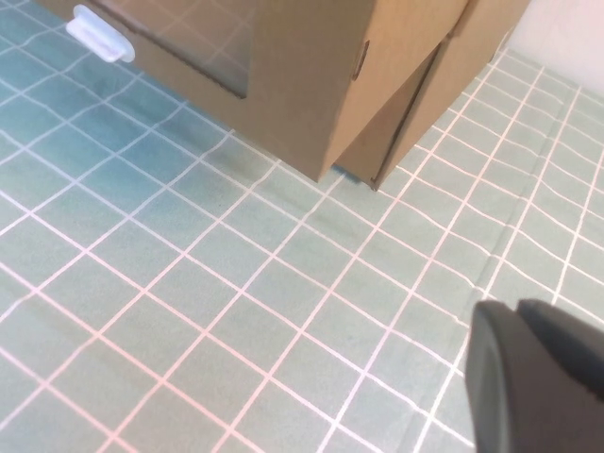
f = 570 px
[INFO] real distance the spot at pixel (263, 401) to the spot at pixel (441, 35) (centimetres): 23.5
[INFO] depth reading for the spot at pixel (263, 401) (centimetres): 33.2
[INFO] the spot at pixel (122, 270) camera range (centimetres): 36.7
